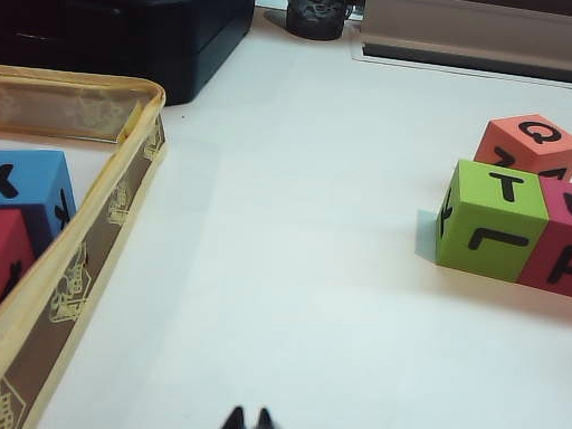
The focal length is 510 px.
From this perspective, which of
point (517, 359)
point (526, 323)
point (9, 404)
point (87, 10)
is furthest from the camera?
point (87, 10)

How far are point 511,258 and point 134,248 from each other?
224 millimetres

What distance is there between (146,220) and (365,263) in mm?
140

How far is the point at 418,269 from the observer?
0.312 meters

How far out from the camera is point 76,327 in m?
0.246

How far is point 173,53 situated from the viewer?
42.2 centimetres

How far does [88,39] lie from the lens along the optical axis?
41.2 cm

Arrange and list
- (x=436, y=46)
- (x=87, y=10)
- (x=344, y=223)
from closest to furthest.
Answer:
1. (x=344, y=223)
2. (x=87, y=10)
3. (x=436, y=46)

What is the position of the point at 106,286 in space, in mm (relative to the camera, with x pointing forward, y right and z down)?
(274, -96, 39)

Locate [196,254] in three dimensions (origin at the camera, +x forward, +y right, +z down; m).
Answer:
(0.302, -0.053, 0.024)

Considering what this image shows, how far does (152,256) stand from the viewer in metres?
0.296

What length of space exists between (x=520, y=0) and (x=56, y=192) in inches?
25.39

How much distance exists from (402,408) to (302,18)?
51.6 centimetres

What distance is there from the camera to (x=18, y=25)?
415 mm

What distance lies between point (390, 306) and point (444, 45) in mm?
498

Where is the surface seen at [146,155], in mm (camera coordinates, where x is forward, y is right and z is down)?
(352, -95, -40)

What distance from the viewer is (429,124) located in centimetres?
47.8

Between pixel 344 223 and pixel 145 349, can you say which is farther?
pixel 344 223

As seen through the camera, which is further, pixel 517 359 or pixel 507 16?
pixel 507 16

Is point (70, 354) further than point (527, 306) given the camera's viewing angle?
No

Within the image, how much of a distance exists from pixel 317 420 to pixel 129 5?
0.331m

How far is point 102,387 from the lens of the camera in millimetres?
227

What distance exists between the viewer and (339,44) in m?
0.632
